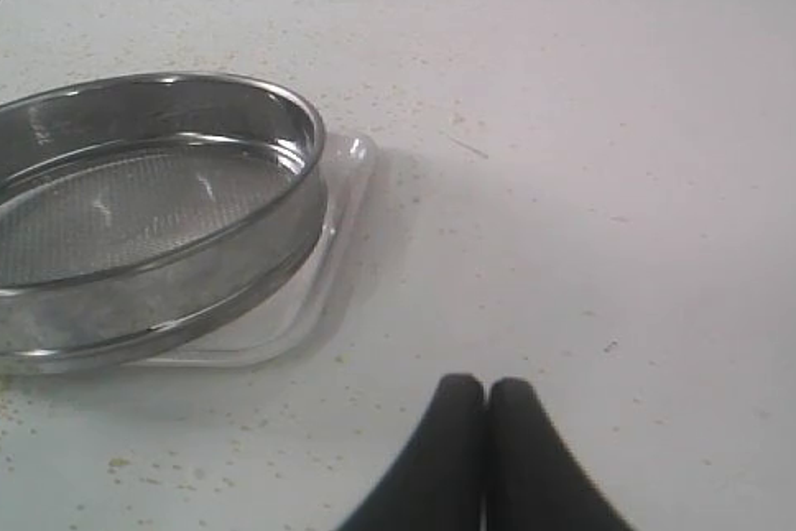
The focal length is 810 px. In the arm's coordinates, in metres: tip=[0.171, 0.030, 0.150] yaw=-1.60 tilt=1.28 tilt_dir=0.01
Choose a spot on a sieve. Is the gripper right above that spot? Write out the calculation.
Sieve: at (129, 212)
Spot straight below the gripper: below the picture
Error right in the picture ≈ -0.210 m
Error up in the picture ≈ 0.283 m
Picture right, in the arm's axes = (cos(yaw), sin(yaw)) = (cos(-1.60), sin(-1.60)) = (-0.029, -1.000)
Picture up, in the arm's axes = (-sin(yaw), cos(yaw)) = (1.000, -0.029)
Move = error right × picture right + error up × picture up = -0.210 × (-0.029, -1.000) + 0.283 × (1.000, -0.029) = (0.289, 0.202) m
Target = tip + move = (0.171, 0.030) + (0.289, 0.202) = (0.460, 0.232) m
Length of the move = √(0.289² + 0.202²) = 0.353 m
Lined up (within 0.02 m)? 0.353 ≥ 0.02, so no
